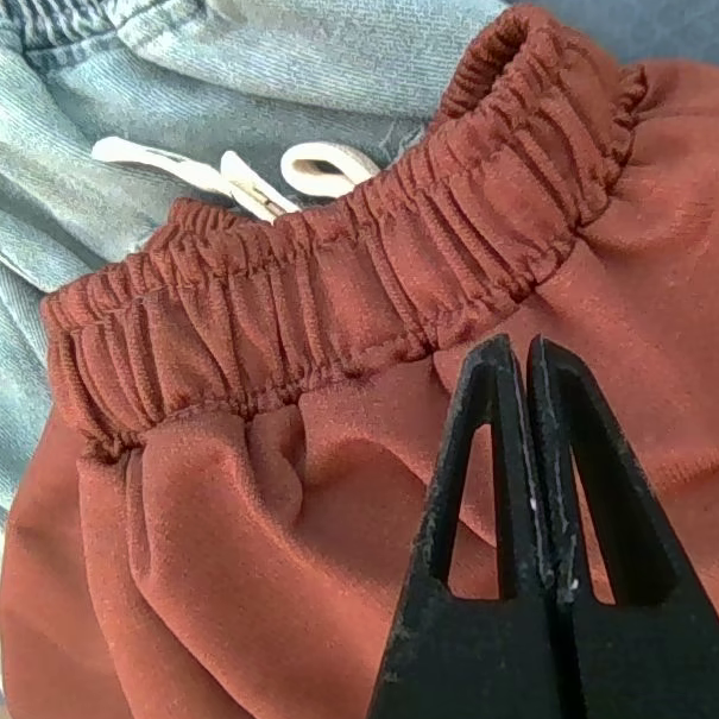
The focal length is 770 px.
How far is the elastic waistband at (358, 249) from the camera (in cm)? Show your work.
True size ≈ 15.0 cm
Endpoints: (67, 419), (644, 84)
Size in pixels = sqrt((644 - 67)^2 + (419 - 84)^2) = 667 px
Distance from the camera = focal length * true size / size in pixels = 770 * 15.0 / 667 = 17.3 cm
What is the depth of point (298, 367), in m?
0.162
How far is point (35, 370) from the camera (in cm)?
30.4
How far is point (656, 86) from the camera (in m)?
0.178
